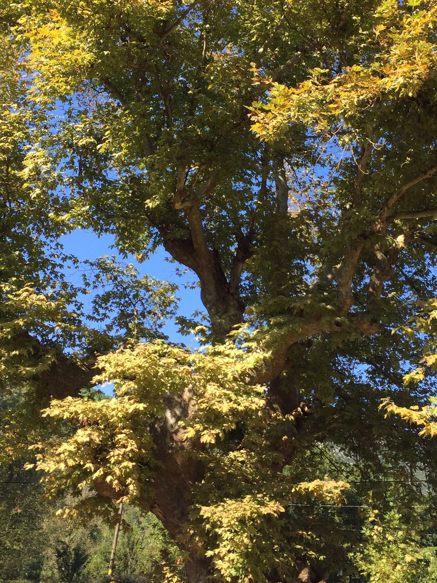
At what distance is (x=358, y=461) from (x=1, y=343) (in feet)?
27.8

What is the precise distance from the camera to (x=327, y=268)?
1152cm

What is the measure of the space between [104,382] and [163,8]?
19.5 feet

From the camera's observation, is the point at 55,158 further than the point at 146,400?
Yes

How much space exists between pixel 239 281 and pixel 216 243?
102cm

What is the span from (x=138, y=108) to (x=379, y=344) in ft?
23.0

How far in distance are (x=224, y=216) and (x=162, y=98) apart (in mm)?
3525

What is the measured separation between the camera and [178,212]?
12843mm

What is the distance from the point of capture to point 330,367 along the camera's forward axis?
13.0 m

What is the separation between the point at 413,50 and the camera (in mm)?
7632

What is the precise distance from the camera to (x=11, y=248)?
40.3 ft

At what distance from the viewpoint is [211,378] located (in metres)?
9.01

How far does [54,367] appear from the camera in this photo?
38.2 feet

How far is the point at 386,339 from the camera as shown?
12786 millimetres

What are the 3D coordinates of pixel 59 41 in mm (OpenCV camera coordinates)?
(-2539, -3977, 9223)

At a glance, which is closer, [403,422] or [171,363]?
[171,363]

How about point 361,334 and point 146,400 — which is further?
point 361,334

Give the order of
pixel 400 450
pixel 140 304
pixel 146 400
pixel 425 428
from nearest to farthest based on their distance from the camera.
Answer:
pixel 425 428, pixel 146 400, pixel 400 450, pixel 140 304

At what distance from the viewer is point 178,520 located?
10.5 m

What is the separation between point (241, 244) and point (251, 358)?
5.01 metres

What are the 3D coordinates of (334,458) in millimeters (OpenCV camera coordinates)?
(2917, 4147, 15292)

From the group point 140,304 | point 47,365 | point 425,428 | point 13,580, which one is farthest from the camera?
point 13,580

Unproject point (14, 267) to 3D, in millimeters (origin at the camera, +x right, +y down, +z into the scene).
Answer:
(-3962, -494, 11814)
